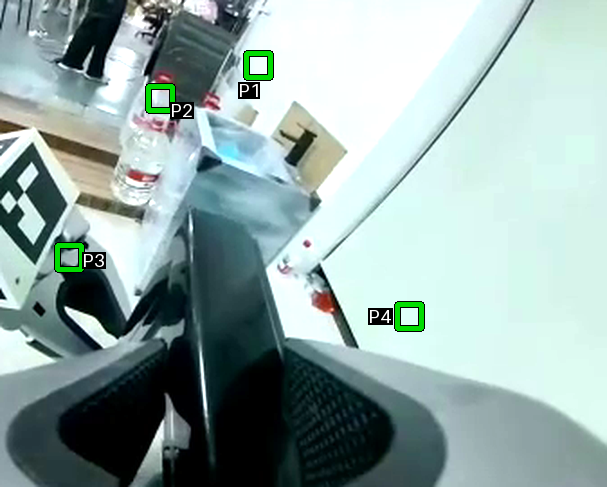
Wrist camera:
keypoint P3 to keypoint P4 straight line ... 1.068 metres
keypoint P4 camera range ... 1.026 metres
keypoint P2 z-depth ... 1.356 metres
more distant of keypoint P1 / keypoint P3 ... Keypoint P1
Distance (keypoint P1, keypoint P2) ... 1.001 metres
